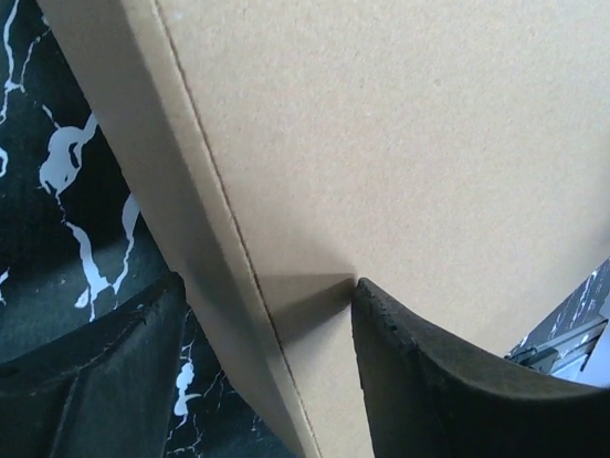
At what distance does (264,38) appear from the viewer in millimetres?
103

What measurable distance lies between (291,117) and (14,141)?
3.05 inches

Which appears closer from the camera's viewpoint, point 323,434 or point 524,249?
point 323,434

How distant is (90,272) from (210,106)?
8.6cm

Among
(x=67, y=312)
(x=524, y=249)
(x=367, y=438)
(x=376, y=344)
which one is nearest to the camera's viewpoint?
(x=376, y=344)

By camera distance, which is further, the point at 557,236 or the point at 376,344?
the point at 557,236

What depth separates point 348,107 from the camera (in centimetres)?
12.5

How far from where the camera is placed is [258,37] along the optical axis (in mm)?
102

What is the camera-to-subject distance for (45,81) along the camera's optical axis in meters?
0.13

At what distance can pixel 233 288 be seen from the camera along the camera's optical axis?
126 millimetres

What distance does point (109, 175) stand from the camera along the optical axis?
148 mm

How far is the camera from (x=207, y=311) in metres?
0.17

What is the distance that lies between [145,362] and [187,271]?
0.176 ft

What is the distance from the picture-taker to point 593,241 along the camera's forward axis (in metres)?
0.26

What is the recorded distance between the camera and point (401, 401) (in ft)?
0.31

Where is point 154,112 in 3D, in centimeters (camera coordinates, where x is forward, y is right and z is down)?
(10.1, -3.3, -2.5)

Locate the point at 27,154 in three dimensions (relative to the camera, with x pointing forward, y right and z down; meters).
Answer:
(0.129, -0.079, -0.021)

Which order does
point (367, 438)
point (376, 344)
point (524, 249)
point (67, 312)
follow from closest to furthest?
point (376, 344), point (67, 312), point (367, 438), point (524, 249)

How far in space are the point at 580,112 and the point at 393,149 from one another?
0.11 meters

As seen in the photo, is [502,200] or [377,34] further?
[502,200]

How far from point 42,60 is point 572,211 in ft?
0.75

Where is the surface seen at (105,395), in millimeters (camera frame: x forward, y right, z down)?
(79, -34, 28)

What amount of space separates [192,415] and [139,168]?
0.14 metres
